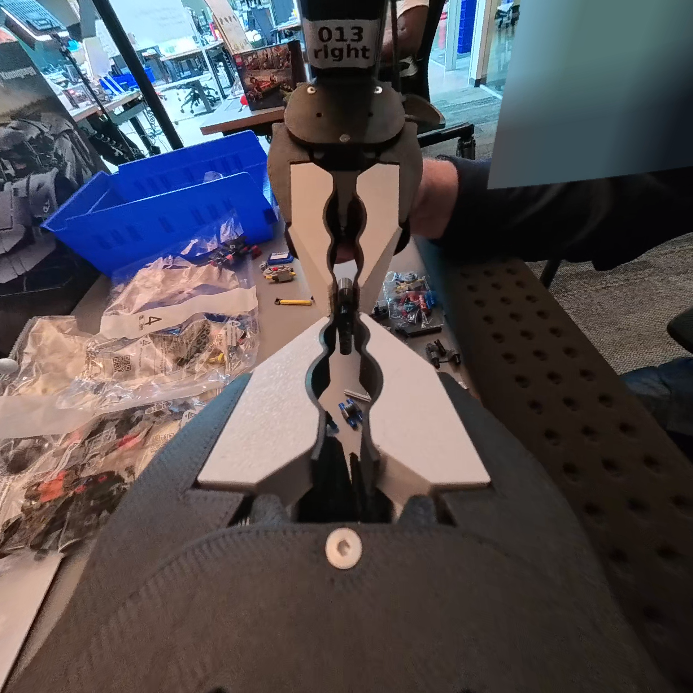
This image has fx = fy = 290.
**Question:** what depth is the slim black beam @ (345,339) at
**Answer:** 0.156 meters

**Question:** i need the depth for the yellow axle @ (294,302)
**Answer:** 0.347 meters

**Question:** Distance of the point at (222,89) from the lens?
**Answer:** 4.239 meters

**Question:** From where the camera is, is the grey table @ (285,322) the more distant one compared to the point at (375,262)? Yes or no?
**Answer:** yes

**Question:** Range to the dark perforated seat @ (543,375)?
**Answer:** 0.217 meters

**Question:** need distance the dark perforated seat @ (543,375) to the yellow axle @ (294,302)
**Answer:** 0.257 meters

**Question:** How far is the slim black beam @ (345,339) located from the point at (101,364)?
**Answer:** 0.291 meters

